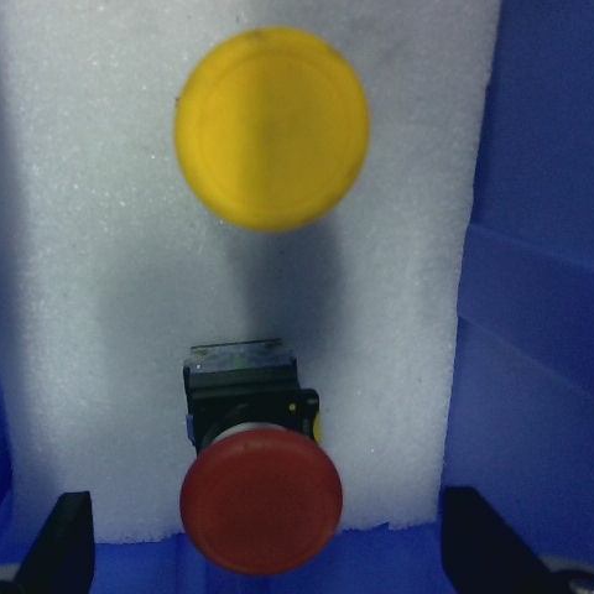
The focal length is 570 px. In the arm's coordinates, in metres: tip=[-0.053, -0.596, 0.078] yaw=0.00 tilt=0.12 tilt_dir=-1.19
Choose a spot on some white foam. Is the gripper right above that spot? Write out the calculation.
White foam: pixel (68, 311)
Spot straight below the gripper: (263, 504)
Error right in the picture ≈ -0.061 m
Error up in the picture ≈ 0.046 m
Picture right, in the arm's axes = (cos(yaw), sin(yaw)) = (cos(0.00), sin(0.00)) = (1.000, 0.000)
Picture up, in the arm's axes = (-sin(yaw), cos(yaw)) = (0.000, 1.000)
Move = error right × picture right + error up × picture up = -0.061 × (1.000, 0.000) + 0.046 × (0.000, 1.000) = (-0.061, 0.046) m
New position = tip + move = (-0.053, -0.596) + (-0.061, 0.046) = (-0.114, -0.550) m
Distance to move = √((-0.061)² + 0.046²) = 0.076 m
Lined up (within 0.02 m)? 0.076 ≥ 0.02, so no
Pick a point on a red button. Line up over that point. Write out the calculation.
Red button: pixel (261, 499)
Spot straight below the gripper: (263, 504)
Error right in the picture ≈ -0.003 m
Error up in the picture ≈ 0.018 m
Picture right, in the arm's axes = (cos(yaw), sin(yaw)) = (cos(0.00), sin(0.00)) = (1.000, 0.000)
Picture up, in the arm's axes = (-sin(yaw), cos(yaw)) = (0.000, 1.000)
Move = error right × picture right + error up × picture up = -0.003 × (1.000, 0.000) + 0.018 × (0.000, 1.000) = (-0.003, 0.018) m
New position = tip + move = (-0.053, -0.596) + (-0.003, 0.018) = (-0.056, -0.578) m
Distance to move = √((-0.003)² + 0.018²) = 0.018 m
Already lined up (within 0.02 m)? 0.018 < 0.02, so yes
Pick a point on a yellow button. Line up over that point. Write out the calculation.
Yellow button: pixel (271, 128)
Spot straight below the gripper: (263, 504)
Error right in the picture ≈ -0.001 m
Error up in the picture ≈ 0.099 m
Picture right, in the arm's axes = (cos(yaw), sin(yaw)) = (cos(0.00), sin(0.00)) = (1.000, 0.000)
Picture up, in the arm's axes = (-sin(yaw), cos(yaw)) = (0.000, 1.000)
Move = error right × picture right + error up × picture up = -0.001 × (1.000, 0.000) + 0.099 × (0.000, 1.000) = (-0.001, 0.099) m
New position = tip + move = (-0.053, -0.596) + (-0.001, 0.099) = (-0.054, -0.497) m
Distance to move = √((-0.001)² + 0.099²) = 0.099 m
Already lined up (within 0.02 m)? 0.099 ≥ 0.02, so no
